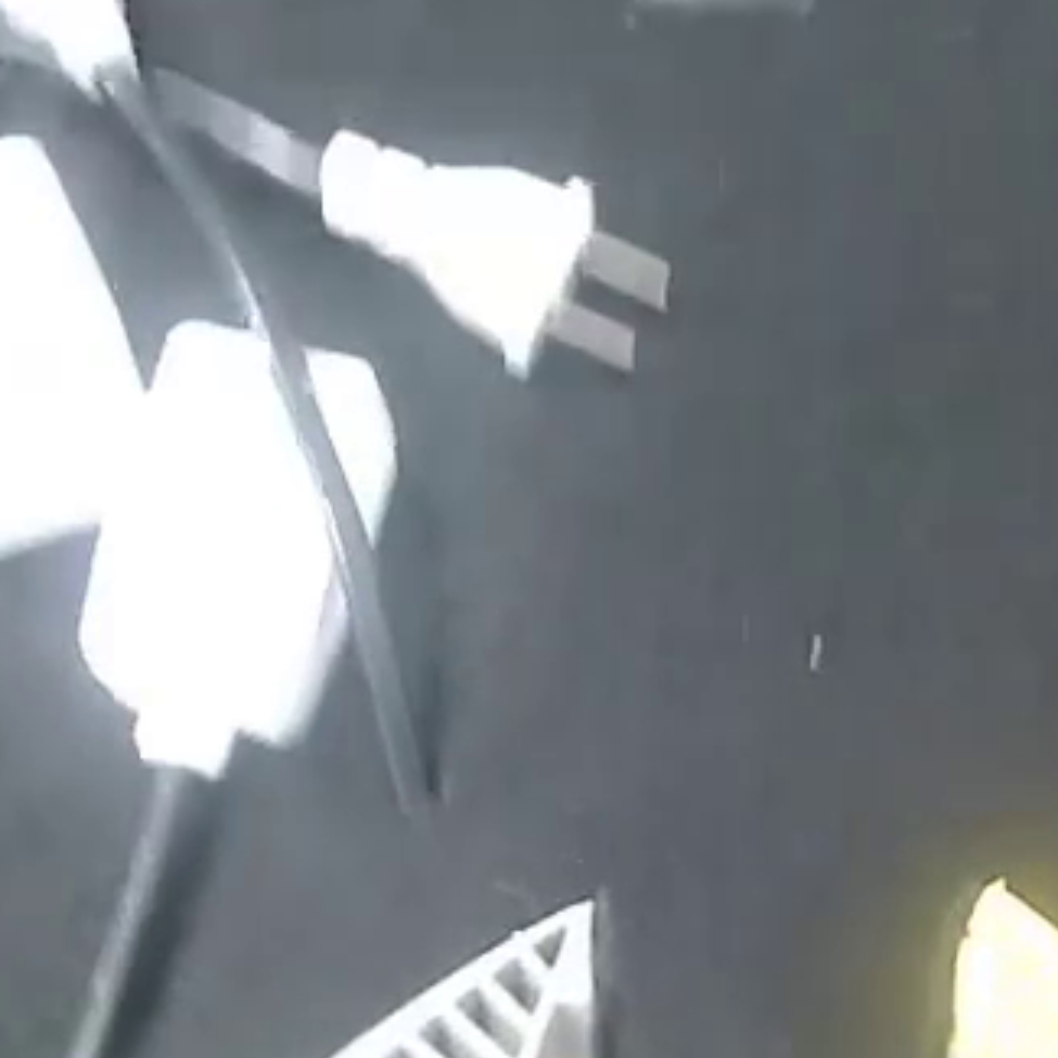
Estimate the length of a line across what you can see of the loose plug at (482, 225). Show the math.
True span ~ 5.0 cm
Edge pixels: (383, 146), (633, 345)
Span in the image = sqrt((633 - 383)**2 + (345 - 146)**2) = 320 px
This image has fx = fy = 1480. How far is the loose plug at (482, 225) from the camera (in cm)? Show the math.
Distance from the camera = focal length * true span / span in the image = 1480 * 5.0 / 320 = 23.1 cm
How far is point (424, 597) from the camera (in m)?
0.22
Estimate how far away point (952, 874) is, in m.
0.21
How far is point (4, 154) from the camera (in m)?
0.22
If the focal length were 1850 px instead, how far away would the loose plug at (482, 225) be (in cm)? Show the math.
Distance from the camera = focal length * true span / span in the image = 1850 * 5.0 / 320 = 28.9 cm
